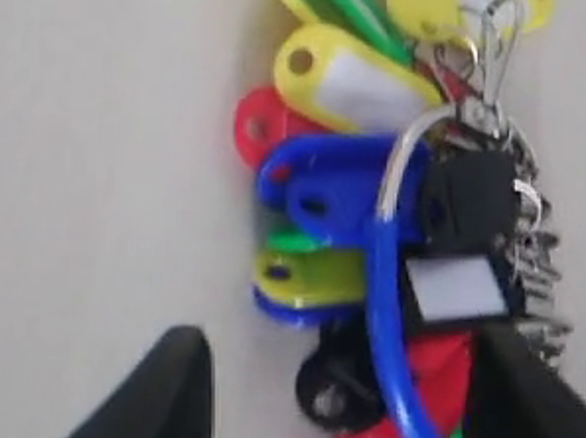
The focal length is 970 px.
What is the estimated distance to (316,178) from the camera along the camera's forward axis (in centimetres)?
22.3

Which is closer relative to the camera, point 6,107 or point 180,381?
point 180,381

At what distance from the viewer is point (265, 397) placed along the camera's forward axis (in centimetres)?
23.6

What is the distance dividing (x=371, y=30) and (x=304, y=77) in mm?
25

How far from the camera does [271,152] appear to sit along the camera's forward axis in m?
0.225

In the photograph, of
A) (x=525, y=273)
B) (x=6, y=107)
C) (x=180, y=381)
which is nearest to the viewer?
(x=180, y=381)

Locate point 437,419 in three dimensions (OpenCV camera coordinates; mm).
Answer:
(32, 45, 222)

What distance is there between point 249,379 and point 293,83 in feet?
0.231

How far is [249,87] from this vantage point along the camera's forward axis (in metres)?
0.242

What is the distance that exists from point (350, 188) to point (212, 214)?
34mm

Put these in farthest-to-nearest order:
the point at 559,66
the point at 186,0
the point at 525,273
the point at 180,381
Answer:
the point at 559,66 > the point at 525,273 > the point at 186,0 > the point at 180,381

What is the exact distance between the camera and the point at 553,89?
298 millimetres

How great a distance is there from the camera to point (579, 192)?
29.9 cm

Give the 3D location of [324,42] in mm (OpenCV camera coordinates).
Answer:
(7, -41, 225)

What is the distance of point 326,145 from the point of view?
223mm

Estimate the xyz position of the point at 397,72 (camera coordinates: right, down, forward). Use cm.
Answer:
(2.5, -3.6, 23.3)

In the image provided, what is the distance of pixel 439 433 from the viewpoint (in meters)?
0.216

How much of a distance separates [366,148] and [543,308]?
0.093 metres

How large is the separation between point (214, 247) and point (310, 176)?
0.029 meters

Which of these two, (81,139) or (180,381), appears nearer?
(180,381)

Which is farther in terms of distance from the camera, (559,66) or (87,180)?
(559,66)

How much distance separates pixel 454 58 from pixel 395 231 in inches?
2.77

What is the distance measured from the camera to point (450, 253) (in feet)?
0.739
